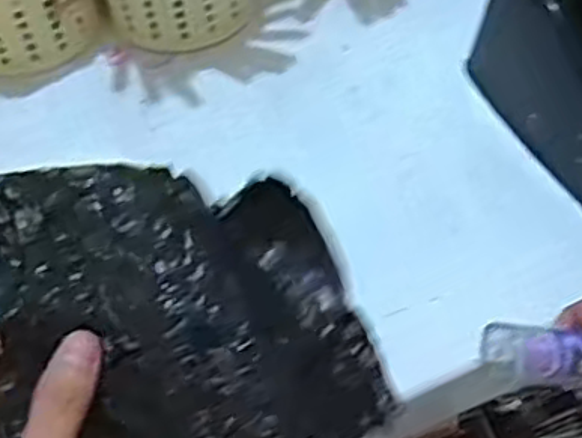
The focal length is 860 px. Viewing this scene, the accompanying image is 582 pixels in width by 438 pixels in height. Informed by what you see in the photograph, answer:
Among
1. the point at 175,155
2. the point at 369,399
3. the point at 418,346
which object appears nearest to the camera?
the point at 369,399

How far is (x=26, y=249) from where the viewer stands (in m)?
0.276

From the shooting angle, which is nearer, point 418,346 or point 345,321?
point 345,321

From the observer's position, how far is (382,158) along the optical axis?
1.362 ft

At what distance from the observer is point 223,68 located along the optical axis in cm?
45.0

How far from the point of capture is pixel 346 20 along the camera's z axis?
468 millimetres

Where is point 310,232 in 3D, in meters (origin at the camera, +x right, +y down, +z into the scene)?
(0.007, 0.005, 0.327)

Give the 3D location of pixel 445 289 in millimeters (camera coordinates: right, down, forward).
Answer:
(66, 30, 369)

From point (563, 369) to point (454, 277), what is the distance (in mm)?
112

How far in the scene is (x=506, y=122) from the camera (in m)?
0.416

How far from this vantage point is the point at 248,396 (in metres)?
0.278

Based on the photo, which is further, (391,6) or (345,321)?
(391,6)

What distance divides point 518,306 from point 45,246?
192mm

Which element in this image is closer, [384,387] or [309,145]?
[384,387]

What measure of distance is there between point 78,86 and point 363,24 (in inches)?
6.10

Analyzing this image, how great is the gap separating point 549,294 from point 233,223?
138 mm

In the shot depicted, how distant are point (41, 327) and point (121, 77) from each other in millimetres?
207

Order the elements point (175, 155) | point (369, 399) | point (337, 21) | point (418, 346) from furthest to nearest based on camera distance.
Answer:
point (337, 21)
point (175, 155)
point (418, 346)
point (369, 399)

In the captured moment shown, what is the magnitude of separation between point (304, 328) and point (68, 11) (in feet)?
0.746

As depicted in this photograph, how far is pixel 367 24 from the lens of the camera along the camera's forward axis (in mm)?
465

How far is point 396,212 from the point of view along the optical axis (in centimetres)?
39.7

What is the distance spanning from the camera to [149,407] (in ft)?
0.908

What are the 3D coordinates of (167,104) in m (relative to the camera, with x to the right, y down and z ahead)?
(-0.063, -0.058, 0.439)
